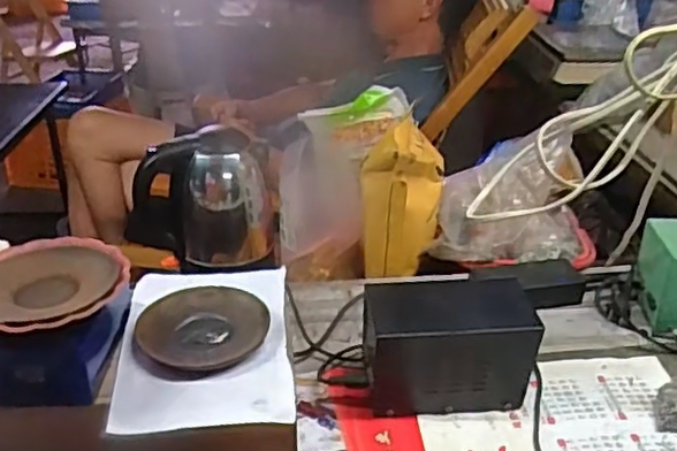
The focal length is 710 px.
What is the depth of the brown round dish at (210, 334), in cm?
66.2
